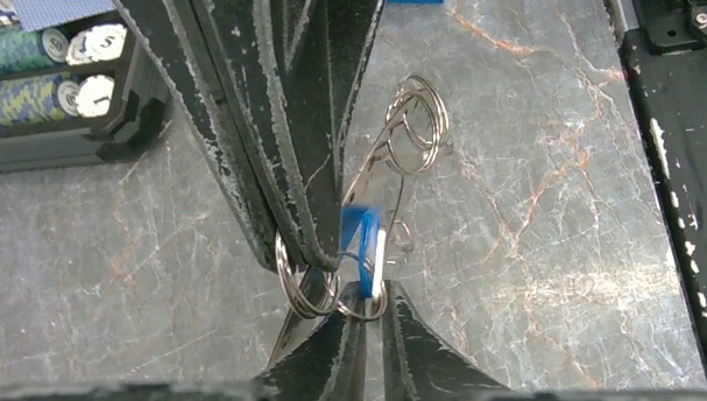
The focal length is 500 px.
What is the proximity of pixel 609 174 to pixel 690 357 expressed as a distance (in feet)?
0.412

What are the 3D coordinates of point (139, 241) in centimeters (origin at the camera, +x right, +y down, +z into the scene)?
(-17.1, 3.4, 41.1)

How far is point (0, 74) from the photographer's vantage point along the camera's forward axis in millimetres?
445

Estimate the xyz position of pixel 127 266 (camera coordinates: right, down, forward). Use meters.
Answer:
(-0.178, 0.053, 0.404)

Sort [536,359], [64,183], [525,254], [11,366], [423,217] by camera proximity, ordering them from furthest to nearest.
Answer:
[64,183] → [11,366] → [423,217] → [525,254] → [536,359]

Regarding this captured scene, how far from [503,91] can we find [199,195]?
25.2cm

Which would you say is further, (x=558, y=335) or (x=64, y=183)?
(x=64, y=183)

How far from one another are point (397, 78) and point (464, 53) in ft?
0.185

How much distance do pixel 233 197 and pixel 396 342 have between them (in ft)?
0.136

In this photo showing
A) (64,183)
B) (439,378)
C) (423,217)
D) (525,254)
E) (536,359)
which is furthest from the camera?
(64,183)

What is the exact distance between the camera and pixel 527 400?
1.25 inches

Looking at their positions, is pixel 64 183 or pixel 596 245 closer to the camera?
pixel 596 245

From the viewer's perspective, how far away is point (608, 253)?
1.039 ft

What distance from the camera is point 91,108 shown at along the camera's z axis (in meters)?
0.412

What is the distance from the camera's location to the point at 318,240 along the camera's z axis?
0.307 ft

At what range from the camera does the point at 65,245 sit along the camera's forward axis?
0.428 metres

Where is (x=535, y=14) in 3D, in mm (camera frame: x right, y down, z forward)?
(145, -147, 402)

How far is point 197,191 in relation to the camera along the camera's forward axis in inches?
16.37

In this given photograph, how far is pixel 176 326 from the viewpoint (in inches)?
14.70

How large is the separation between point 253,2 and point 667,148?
34.2cm

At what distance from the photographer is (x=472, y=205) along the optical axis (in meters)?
0.352

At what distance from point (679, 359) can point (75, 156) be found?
0.471 m
